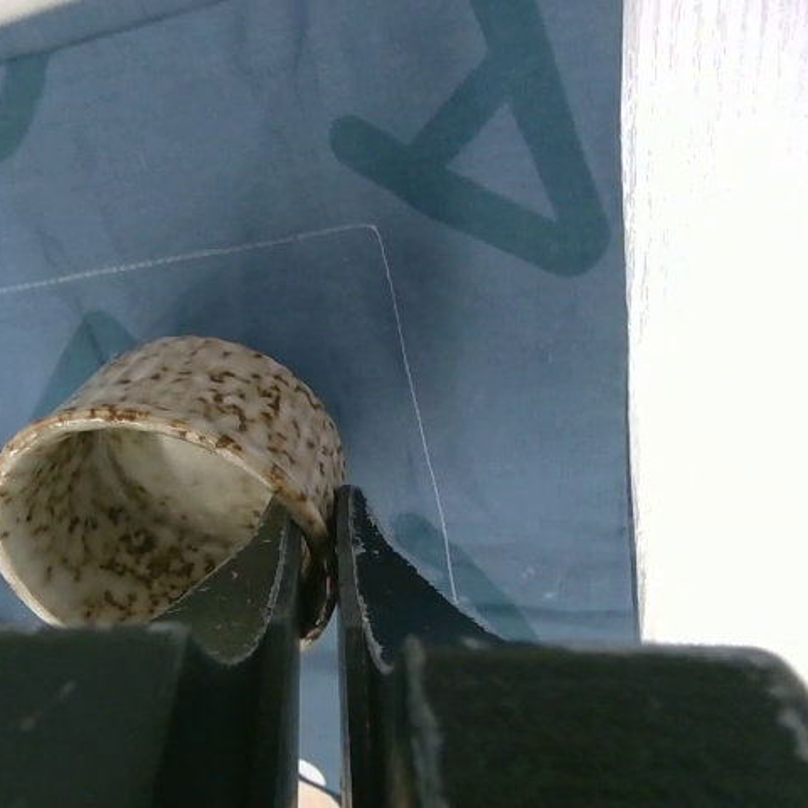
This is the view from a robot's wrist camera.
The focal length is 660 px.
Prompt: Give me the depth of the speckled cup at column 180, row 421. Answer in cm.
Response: Around 11.6 centimetres.

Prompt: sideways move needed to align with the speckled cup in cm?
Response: Left 2.4 centimetres.

